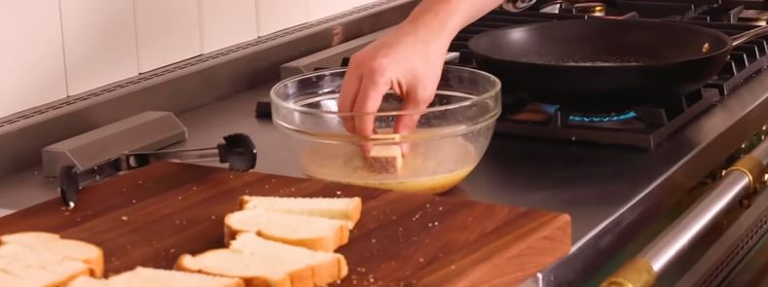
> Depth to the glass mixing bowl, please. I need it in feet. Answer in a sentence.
The image puts the glass mixing bowl at a depth of 6.1 feet.
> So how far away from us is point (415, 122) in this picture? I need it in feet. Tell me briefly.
Point (415, 122) appears at a camera distance of 6.1 feet.
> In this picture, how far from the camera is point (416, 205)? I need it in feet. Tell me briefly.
Measured from the camera, point (416, 205) is 5.8 feet away.
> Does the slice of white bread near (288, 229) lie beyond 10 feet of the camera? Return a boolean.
False
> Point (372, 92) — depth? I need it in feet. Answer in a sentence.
From the viewpoint of this photo, point (372, 92) is 6.1 feet away.
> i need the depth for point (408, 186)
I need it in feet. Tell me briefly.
Point (408, 186) lies at roughly 6.1 feet from the camera.
